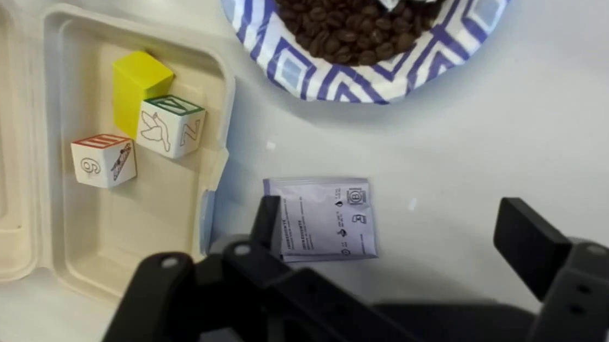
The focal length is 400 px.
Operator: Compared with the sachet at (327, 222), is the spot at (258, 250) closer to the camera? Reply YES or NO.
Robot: YES
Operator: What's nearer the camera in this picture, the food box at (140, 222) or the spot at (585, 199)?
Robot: spot at (585, 199)
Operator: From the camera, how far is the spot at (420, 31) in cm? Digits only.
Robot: 21.4
